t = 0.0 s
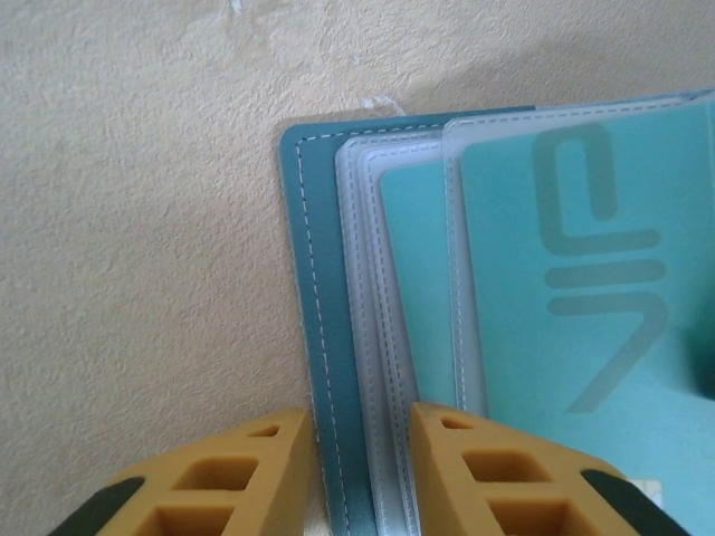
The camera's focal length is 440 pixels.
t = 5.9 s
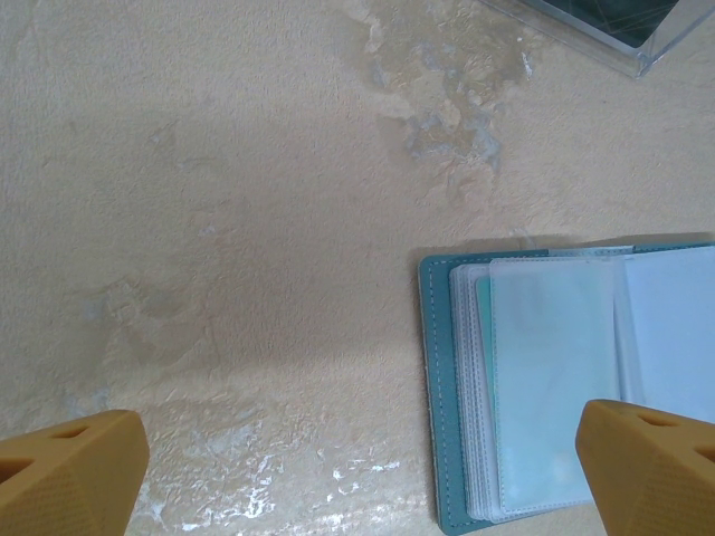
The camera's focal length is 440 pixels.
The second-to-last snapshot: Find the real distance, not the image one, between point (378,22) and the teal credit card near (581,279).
7.5 cm
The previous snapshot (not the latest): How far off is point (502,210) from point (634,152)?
4.3 cm
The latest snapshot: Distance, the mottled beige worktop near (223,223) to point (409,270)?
7.1 cm
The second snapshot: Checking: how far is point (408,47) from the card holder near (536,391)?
14.5 cm
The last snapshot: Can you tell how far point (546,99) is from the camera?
19.1 cm
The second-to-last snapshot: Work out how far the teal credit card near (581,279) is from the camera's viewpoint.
10.0 cm
